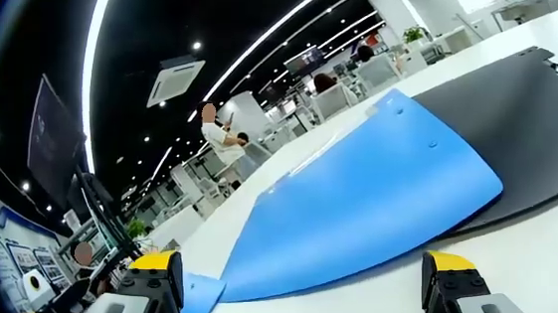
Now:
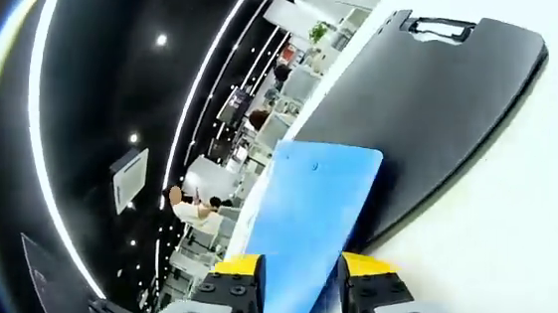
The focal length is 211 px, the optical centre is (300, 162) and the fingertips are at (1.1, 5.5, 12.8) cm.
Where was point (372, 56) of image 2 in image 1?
[507, 69]
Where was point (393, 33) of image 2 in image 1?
[536, 61]
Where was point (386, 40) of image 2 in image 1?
[523, 64]
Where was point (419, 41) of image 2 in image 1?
out of view
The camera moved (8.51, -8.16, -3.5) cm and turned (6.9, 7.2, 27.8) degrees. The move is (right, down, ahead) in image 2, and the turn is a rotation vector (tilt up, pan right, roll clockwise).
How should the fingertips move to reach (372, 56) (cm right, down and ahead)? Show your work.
Same point in image 1: (507, 69)
Lens distortion: too large to triangulate
Depth ≈ 25.6 cm
Right of the camera ≈ 10.0 cm
Down from the camera ≈ -14.8 cm
Offset = (right, down, depth) - fingertips = (10.0, -14.8, 25.6) - (1.1, 5.5, 12.8) = (8.9, -20.3, 12.8) cm
Between the fingers? no
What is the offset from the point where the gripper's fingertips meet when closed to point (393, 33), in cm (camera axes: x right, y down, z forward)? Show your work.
Same point in image 1: (536, 61)
Lens distortion: too large to triangulate
Depth ≈ 21.8 cm
Right of the camera ≈ 12.0 cm
Down from the camera ≈ -16.8 cm
Offset = (right, down, depth) - fingertips = (12.0, -16.8, 21.8) - (1.1, 5.5, 12.8) = (10.9, -22.3, 9.0) cm
Between the fingers? no
